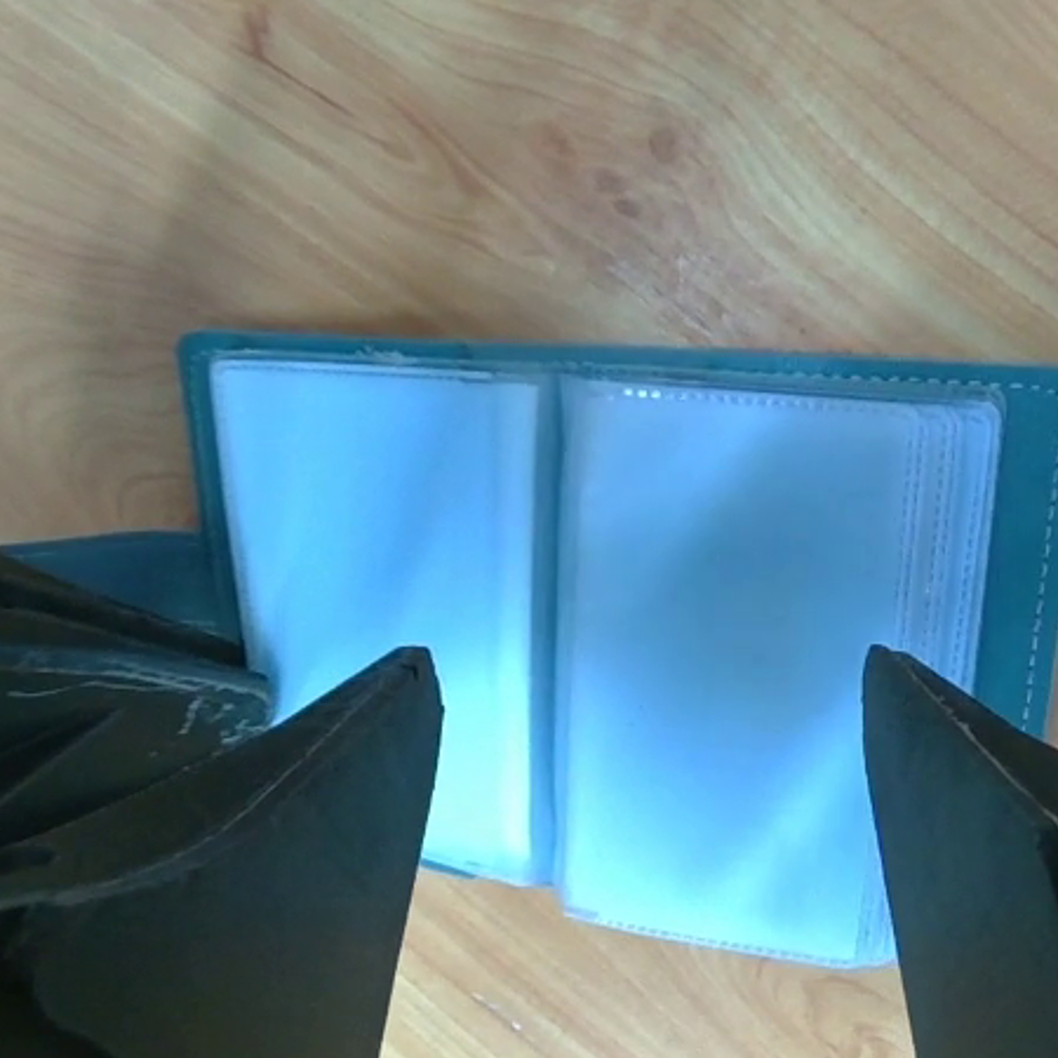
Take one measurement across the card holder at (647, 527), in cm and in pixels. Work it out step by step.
Real span ≈ 14.8 cm
Opposite edges: (239, 629), (1049, 673)
Span in the image = √((1049 − 239)² + (673 − 629)²) = 811 px
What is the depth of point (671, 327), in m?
0.169
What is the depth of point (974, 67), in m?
0.147
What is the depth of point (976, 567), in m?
0.158
